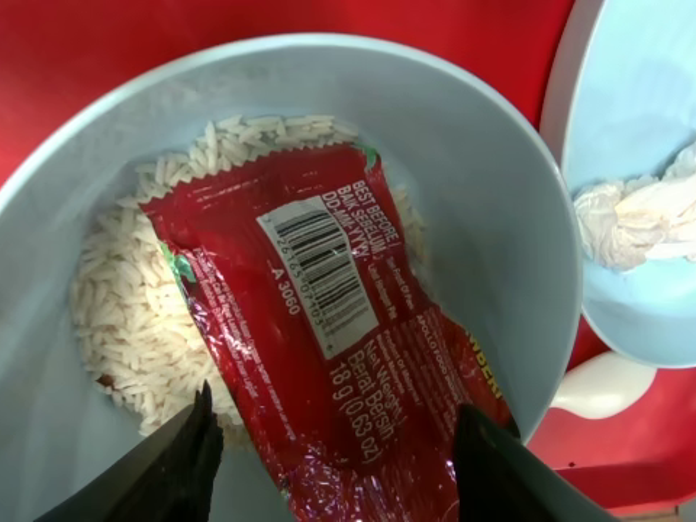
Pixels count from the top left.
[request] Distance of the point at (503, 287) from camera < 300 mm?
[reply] yes
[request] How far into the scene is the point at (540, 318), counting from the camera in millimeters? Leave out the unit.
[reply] 108
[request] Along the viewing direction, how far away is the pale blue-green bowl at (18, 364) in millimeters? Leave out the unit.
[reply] 86
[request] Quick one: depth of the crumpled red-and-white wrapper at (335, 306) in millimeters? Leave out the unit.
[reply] 97
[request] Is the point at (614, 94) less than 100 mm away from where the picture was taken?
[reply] no
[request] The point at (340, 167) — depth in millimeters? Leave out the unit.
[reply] 106
